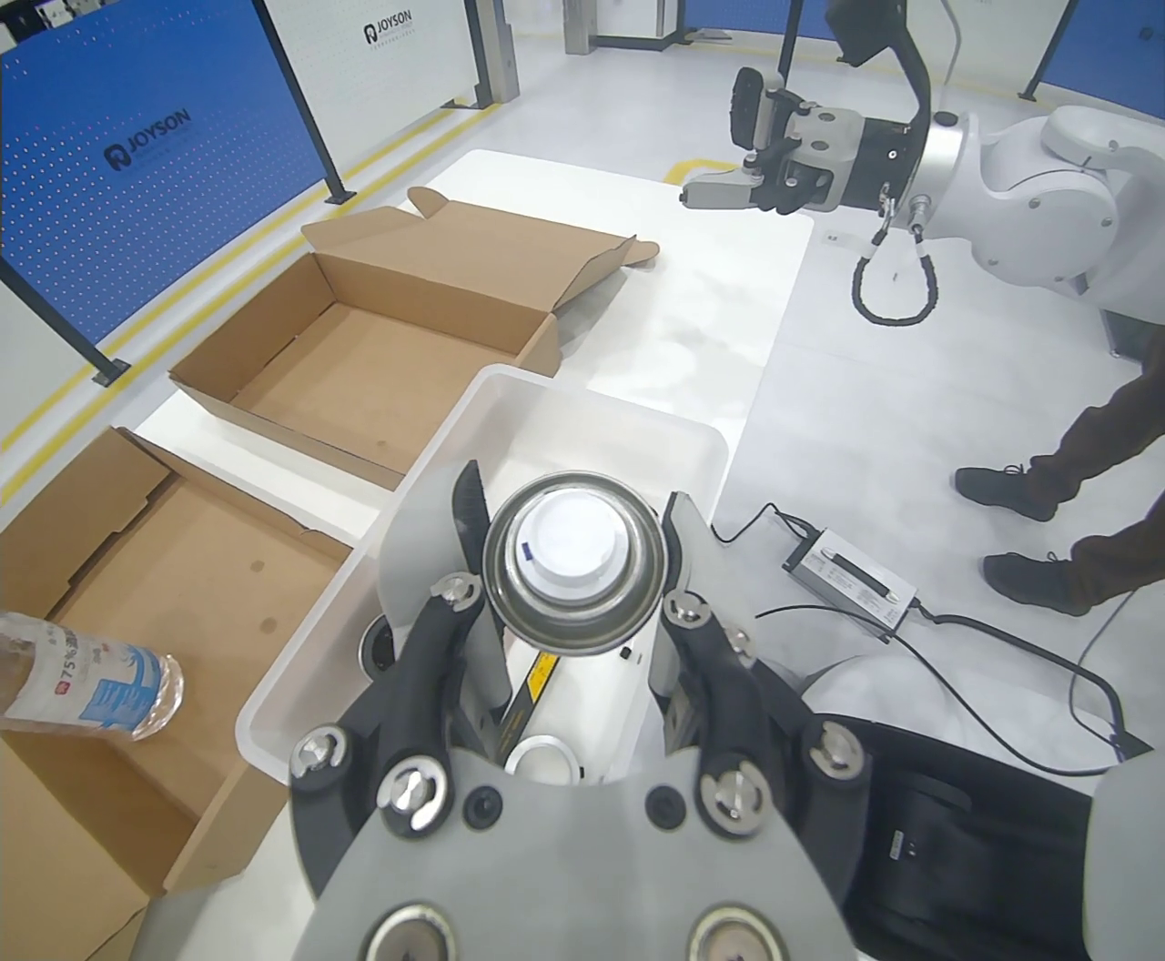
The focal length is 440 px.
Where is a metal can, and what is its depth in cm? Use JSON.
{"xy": [576, 555], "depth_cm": 10.6}
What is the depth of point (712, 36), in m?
3.33
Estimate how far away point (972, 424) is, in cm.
130.1
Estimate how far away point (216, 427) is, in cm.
45.0
